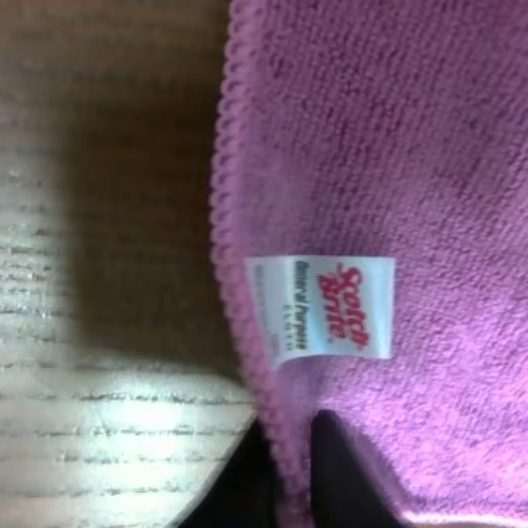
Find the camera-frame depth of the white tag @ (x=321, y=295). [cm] About 9.6 cm
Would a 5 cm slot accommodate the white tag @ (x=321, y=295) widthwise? Yep
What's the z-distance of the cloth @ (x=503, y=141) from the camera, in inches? About 3.6 in
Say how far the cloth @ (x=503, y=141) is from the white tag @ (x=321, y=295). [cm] About 4.6 cm
